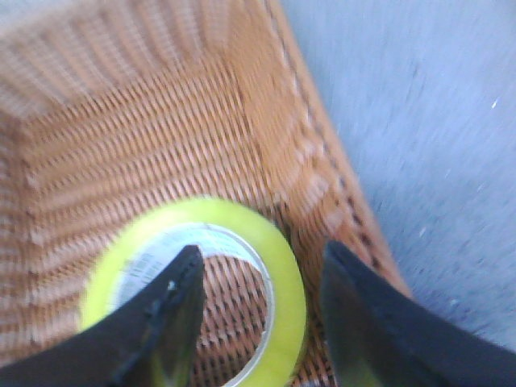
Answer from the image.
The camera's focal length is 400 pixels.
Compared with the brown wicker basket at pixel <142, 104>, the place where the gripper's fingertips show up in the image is lower.
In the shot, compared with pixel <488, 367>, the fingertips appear higher.
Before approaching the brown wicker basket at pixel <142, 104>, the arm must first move 9 cm left and 2 cm up.
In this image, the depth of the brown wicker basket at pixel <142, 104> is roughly 31 cm.
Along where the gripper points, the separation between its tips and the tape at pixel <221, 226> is 9 cm.
